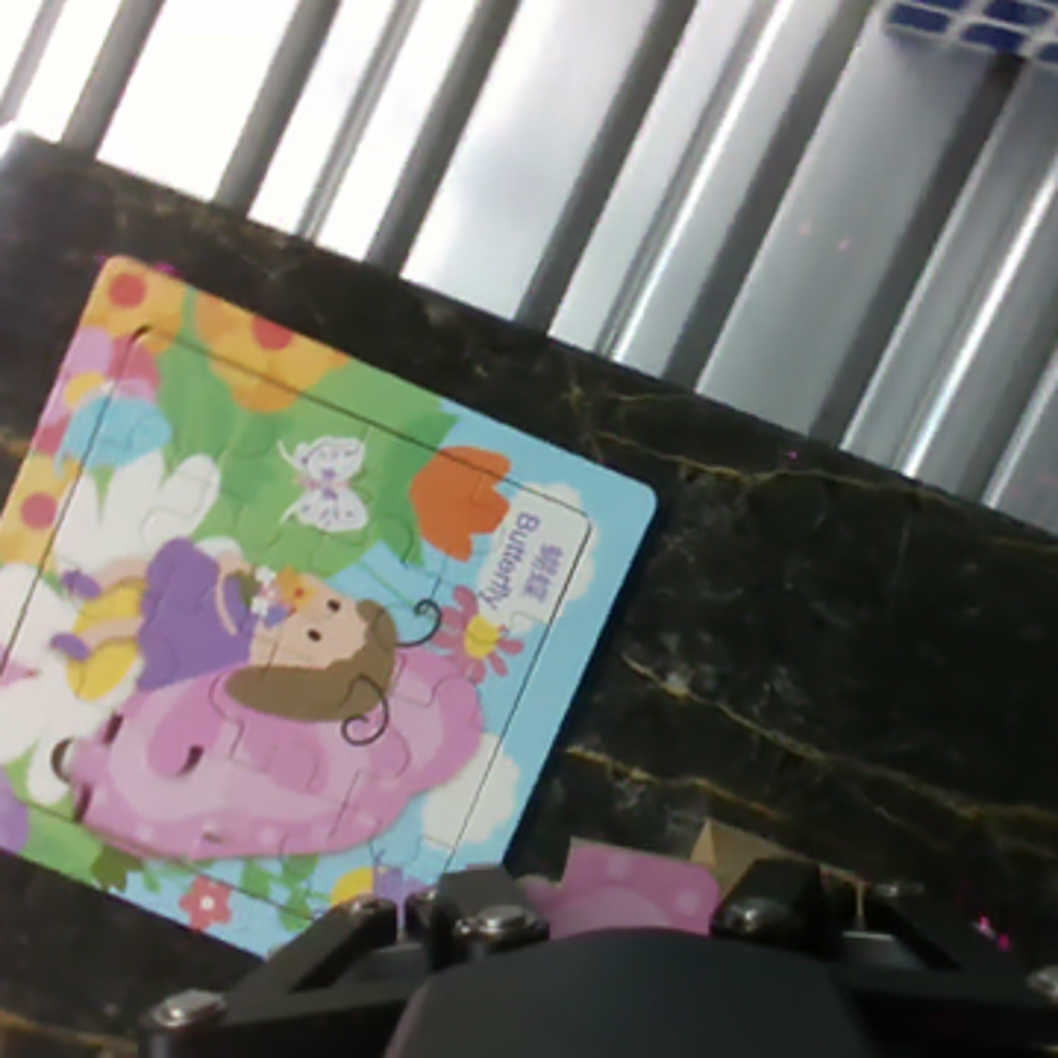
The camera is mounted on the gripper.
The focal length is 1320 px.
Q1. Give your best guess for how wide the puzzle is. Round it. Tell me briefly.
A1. Just about 15cm.

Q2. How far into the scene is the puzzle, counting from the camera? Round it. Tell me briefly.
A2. Roughly 33cm.

